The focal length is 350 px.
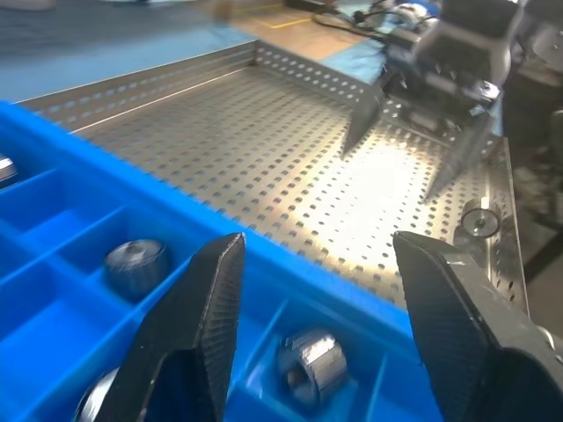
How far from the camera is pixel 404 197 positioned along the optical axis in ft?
1.180

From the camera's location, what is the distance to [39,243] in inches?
7.93

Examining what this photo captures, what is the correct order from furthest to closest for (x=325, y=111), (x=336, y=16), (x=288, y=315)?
(x=336, y=16)
(x=325, y=111)
(x=288, y=315)

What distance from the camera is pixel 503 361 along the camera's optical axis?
5.9 cm

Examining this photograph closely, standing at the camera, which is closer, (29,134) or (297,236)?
(29,134)

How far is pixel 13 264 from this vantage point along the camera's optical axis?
0.181 metres

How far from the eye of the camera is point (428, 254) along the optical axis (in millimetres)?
81

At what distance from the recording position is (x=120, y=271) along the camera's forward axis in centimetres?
18.3

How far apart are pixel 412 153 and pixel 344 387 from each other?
1.127 ft

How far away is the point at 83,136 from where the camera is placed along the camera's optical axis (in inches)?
12.39

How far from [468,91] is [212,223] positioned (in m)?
0.185

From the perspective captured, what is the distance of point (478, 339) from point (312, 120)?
0.411m

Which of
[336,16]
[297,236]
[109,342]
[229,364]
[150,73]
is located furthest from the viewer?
[336,16]

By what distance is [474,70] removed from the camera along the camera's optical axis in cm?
22.2

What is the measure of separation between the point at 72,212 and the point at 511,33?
297 mm

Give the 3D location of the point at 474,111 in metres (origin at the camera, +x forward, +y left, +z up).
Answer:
(0.228, -0.127, 0.068)

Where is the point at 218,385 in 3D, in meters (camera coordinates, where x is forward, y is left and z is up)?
(0.071, 0.013, -0.035)

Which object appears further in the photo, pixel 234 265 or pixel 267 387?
pixel 267 387

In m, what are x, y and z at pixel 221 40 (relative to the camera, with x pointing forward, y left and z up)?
(0.605, 0.107, 0.304)

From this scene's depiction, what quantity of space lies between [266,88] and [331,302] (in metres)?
0.398

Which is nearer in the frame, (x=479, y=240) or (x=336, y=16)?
(x=479, y=240)

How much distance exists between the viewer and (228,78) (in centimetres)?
49.1

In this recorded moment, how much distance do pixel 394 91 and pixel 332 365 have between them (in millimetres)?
204
